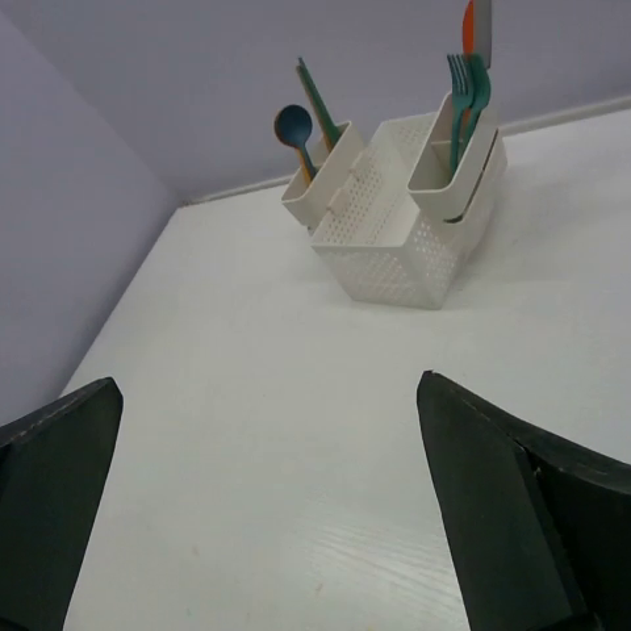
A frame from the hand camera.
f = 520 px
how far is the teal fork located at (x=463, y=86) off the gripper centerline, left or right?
15.6 cm to the right
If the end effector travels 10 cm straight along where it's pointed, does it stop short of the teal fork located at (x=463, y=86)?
yep
